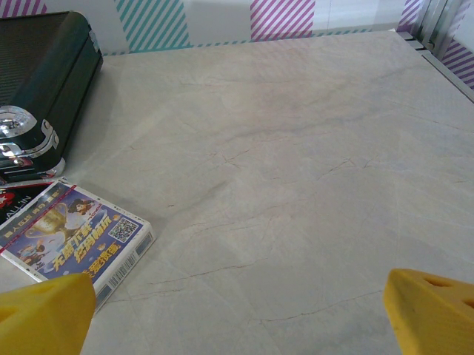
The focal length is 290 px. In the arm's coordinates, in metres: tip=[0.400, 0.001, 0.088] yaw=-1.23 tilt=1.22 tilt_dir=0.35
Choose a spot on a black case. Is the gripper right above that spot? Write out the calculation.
Black case: pixel (41, 70)
Spot straight below the gripper: (245, 350)
Offset right in the image ≈ -0.155 m
Offset up in the image ≈ 0.183 m
Image right, in the arm's axes = (cos(yaw), sin(yaw)) = (cos(-1.23), sin(-1.23)) = (0.334, -0.942)
Image up, in the arm's axes = (-sin(yaw), cos(yaw)) = (0.942, 0.334)
Move = offset right · image right + offset up · image up = -0.155 · (0.334, -0.942) + 0.183 · (0.942, 0.334) = (0.121, 0.207) m
New position = tip + move = (0.400, 0.001) + (0.121, 0.207) = (0.521, 0.208) m
Distance to move = √(0.121² + 0.207²) = 0.240 m
Lined up (within 0.02 m)? 0.240 ≥ 0.02, so no
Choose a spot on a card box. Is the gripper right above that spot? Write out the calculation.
Card box: pixel (70, 239)
Spot straight below the gripper: (245, 350)
Offset right in the image ≈ -0.105 m
Offset up in the image ≈ 0.057 m
Image right, in the arm's axes = (cos(yaw), sin(yaw)) = (cos(-1.23), sin(-1.23)) = (0.334, -0.942)
Image up, in the arm's axes = (-sin(yaw), cos(yaw)) = (0.942, 0.334)
Move = offset right · image right + offset up · image up = -0.105 · (0.334, -0.942) + 0.057 · (0.942, 0.334) = (0.019, 0.118) m
New position = tip + move = (0.400, 0.001) + (0.019, 0.118) = (0.419, 0.119) m
Distance to move = √(0.019² + 0.118²) = 0.120 m
Lined up (within 0.02 m)? 0.120 ≥ 0.02, so no
